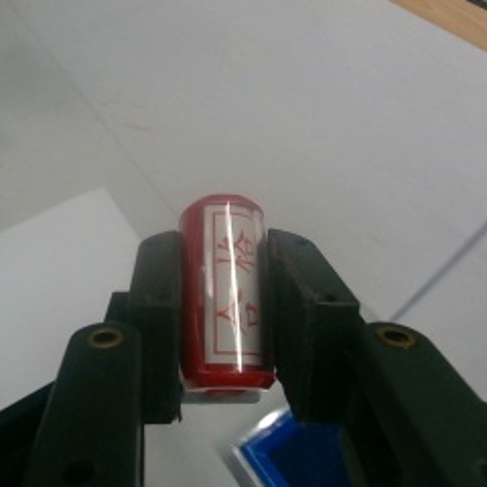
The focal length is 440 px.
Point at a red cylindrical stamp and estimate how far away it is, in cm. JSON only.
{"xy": [224, 358], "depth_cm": 8.8}
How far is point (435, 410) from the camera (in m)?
0.055
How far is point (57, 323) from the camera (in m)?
0.225
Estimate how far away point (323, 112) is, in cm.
31.7
